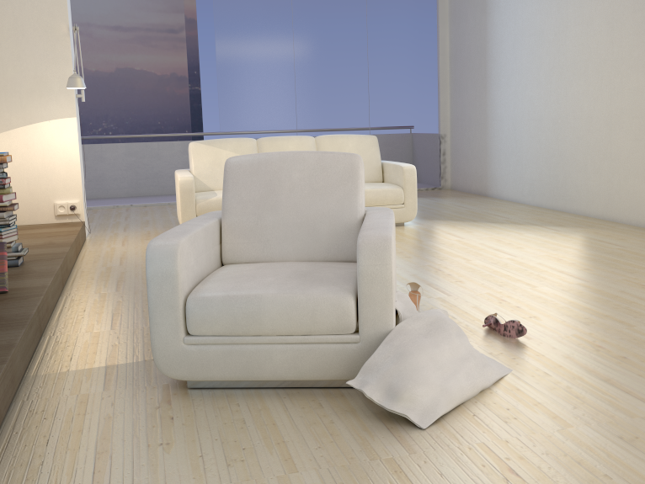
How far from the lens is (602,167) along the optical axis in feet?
22.5

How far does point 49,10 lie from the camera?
255 inches

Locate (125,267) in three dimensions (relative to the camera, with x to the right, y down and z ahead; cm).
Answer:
(-140, 18, 540)

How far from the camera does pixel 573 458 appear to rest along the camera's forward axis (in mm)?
2148

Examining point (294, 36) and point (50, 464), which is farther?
point (294, 36)

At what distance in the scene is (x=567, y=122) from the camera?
7.36 meters

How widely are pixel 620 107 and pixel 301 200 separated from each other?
437cm

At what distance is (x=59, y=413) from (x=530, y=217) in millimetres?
5476

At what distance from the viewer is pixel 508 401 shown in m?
2.60

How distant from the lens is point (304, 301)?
8.97 ft

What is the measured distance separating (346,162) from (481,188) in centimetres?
638

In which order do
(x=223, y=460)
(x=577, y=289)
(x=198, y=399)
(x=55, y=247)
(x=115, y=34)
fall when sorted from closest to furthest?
(x=223, y=460) → (x=198, y=399) → (x=577, y=289) → (x=55, y=247) → (x=115, y=34)

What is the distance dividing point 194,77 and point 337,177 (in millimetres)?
14343

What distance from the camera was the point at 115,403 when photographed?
275 centimetres

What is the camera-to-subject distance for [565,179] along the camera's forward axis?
7.47 meters

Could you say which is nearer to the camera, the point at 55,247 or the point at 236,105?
the point at 55,247

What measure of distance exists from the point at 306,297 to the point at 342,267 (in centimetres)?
41

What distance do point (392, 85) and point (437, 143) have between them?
1022mm

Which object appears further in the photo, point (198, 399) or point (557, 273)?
point (557, 273)

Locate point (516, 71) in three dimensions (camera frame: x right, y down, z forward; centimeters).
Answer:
(219, -193, 828)

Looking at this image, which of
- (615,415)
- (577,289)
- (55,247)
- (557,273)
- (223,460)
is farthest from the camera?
(55,247)

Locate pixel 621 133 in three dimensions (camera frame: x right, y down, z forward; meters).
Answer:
(2.67, -0.97, 6.52)

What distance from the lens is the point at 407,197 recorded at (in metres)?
6.90
